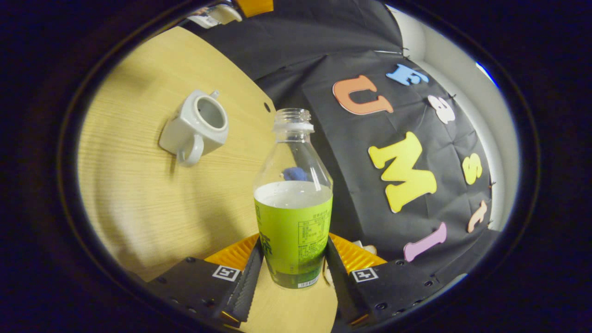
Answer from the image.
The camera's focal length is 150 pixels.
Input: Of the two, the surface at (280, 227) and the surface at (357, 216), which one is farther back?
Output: The surface at (357, 216)
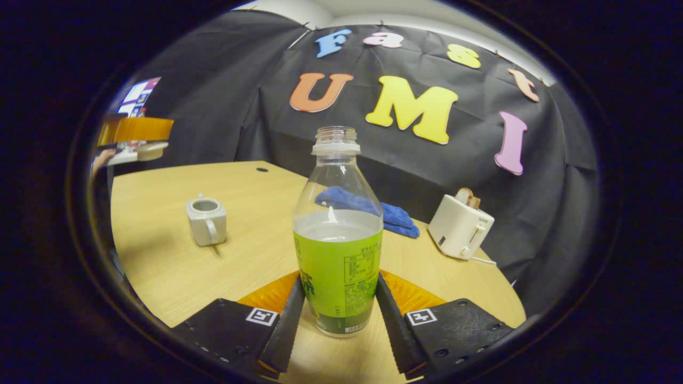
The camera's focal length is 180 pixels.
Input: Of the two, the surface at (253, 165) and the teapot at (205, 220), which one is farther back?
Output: The surface at (253, 165)
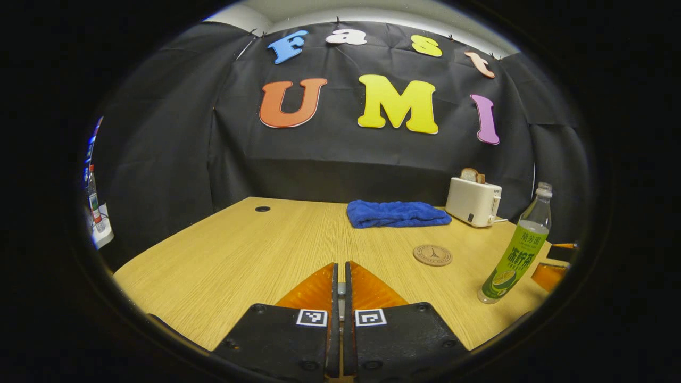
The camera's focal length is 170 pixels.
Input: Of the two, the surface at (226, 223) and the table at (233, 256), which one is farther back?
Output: The surface at (226, 223)
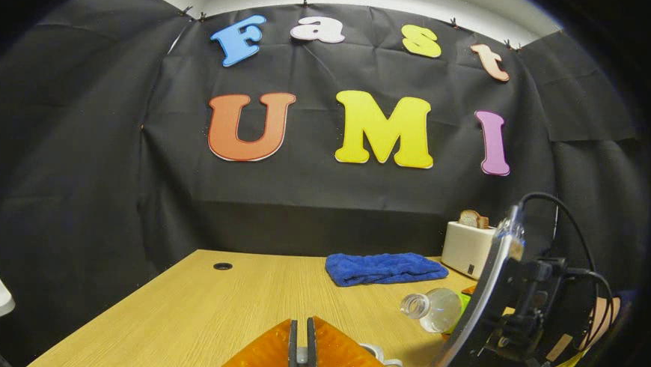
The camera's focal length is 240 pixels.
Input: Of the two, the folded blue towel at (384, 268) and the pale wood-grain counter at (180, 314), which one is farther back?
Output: The folded blue towel
